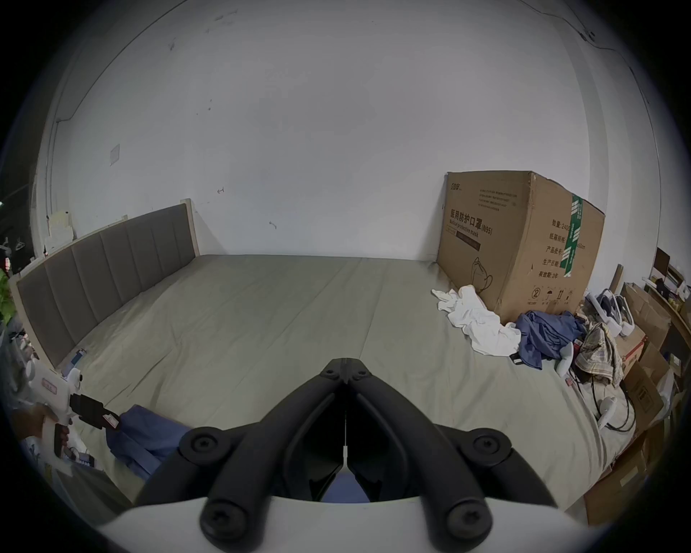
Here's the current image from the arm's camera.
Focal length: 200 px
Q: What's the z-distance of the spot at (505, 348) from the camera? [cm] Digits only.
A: 42.9
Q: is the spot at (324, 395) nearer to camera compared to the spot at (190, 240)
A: Yes.
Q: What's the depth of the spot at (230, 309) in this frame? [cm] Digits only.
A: 61.4
